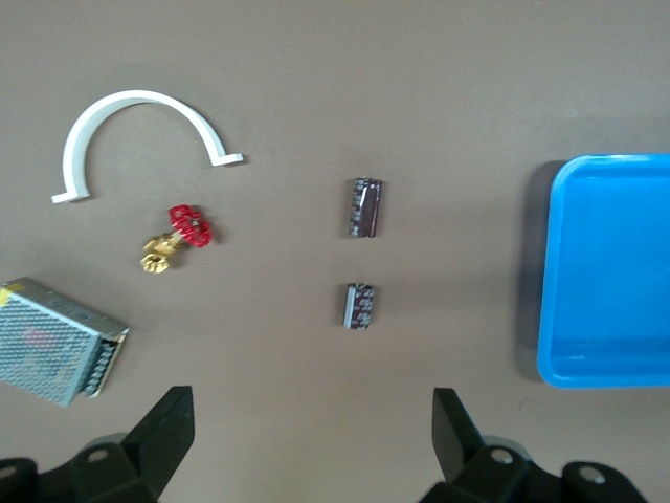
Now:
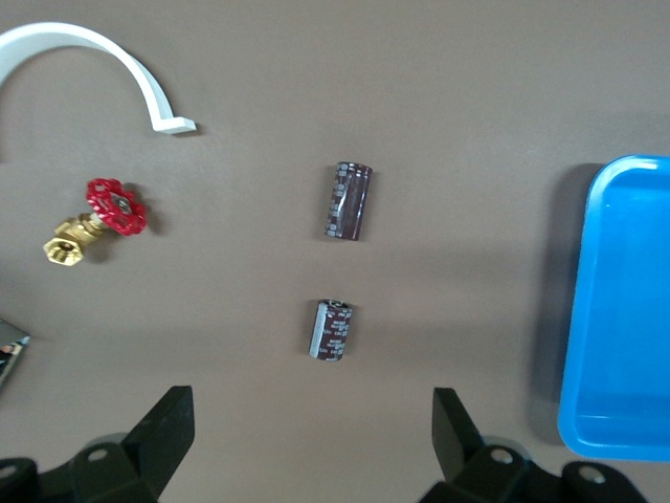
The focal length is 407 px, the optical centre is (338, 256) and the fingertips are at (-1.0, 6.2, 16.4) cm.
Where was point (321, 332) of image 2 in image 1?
[352, 309]
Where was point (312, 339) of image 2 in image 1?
[345, 314]
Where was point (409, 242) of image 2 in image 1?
[415, 234]
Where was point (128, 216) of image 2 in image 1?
[199, 232]
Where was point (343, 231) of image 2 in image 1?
[364, 231]
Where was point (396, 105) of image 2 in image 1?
[397, 128]
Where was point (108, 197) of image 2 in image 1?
[185, 220]
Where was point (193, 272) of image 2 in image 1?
[249, 270]
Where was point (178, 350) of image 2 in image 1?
[242, 331]
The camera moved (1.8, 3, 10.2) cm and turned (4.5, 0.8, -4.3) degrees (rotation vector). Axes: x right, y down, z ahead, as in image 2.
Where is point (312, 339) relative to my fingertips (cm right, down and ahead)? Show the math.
Same point in image 1: (345, 314)
Lens distortion: small
Corrected for the turn = (345, 314) rotated by (-4.5, -0.8, 4.3) degrees = (334, 347)
Shift in x = 334 - 312 = 22 px
Pixels from centre = 334 - 338 = -4 px
Depth = (focal length * move right - pixels from centre * move ahead) / shift = (407 * 1.8 - (-4) * 10.2) / 22 = (732.6 - (-40.8)) / 22 = 773.4 / 22 = 35.2 cm
Right of the camera = (x - centre x) * depth / focal length = (312 - 338) * 35.2 / 407 = -2.2 cm
Down from the camera = (y - centre y) * depth / focal length = (339 - 256) * 35.2 / 407 = 7.2 cm
Offset = (right, down, depth) - fingertips = (-2.2, 7.2, 35.2) - (-1.0, 6.2, 16.4) = (-1.2, 1.0, 18.8) cm
Is that point where the fingertips would close? no
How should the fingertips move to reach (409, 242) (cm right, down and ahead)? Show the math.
Same point in image 1: (415, 234)
Lens distortion: small
Corrected for the turn = (415, 234) rotated by (-4.5, -0.8, 4.3) degrees = (409, 272)
Shift in y = 272 - 242 = 30 px
Pixels from centre = 272 - 256 = 16 px
Depth = (focal length * move down - pixels from centre * move ahead) / shift = (407 * 3 - 16 * 10.2) / 30 = (1221 - 163.2) / 30 = 1057.8 / 30 = 35.3 cm
Right of the camera = (x - centre x) * depth / focal length = (409 - 338) * 35.3 / 407 = 6.2 cm
Down from the camera = (y - centre y) * depth / focal length = (242 - 256) * 35.3 / 407 = -1.2 cm
Offset = (right, down, depth) - fingertips = (6.2, -1.2, 35.3) - (-1.0, 6.2, 16.4) = (7.2, -7.4, 18.9) cm
Is that point where the fingertips would close? no
